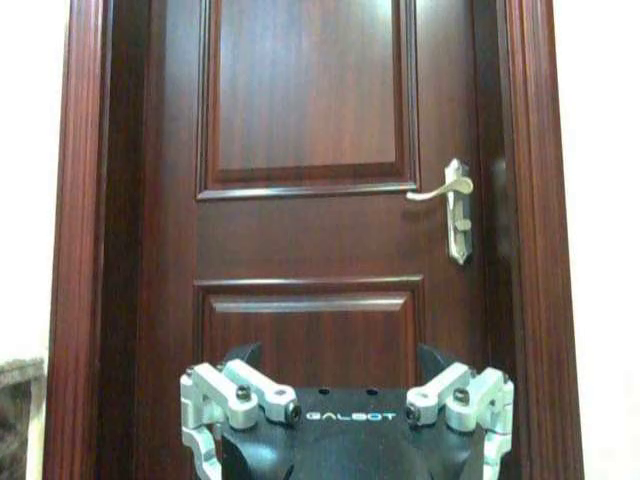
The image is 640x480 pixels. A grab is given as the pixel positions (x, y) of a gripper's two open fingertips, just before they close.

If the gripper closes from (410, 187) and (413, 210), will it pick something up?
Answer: No

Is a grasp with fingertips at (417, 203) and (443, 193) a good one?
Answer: No

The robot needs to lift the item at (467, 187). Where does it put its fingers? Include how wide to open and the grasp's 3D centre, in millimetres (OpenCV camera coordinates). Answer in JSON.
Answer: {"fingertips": [[434, 183], [437, 206]], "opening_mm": 33, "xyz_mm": [207, -67, 611]}

